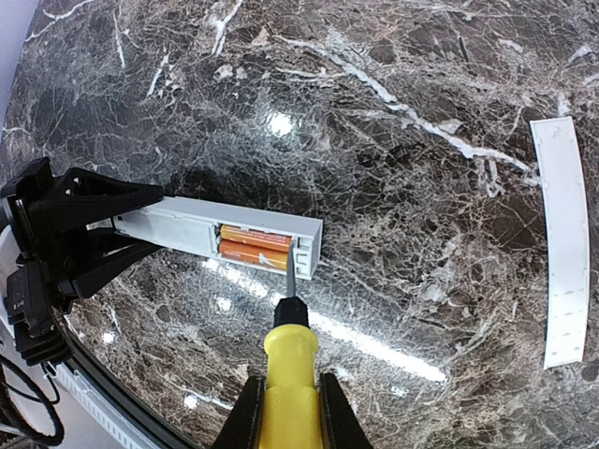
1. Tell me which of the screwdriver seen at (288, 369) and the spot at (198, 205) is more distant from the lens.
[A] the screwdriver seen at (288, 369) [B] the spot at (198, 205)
B
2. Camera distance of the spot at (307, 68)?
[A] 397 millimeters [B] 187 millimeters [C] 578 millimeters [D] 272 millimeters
B
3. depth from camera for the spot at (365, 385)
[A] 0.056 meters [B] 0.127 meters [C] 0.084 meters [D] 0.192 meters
D
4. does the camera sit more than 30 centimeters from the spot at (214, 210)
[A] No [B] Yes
A
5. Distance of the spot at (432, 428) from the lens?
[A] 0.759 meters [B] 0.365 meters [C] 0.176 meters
C
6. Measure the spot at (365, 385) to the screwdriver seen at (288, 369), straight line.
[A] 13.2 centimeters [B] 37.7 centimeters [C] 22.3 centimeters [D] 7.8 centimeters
A
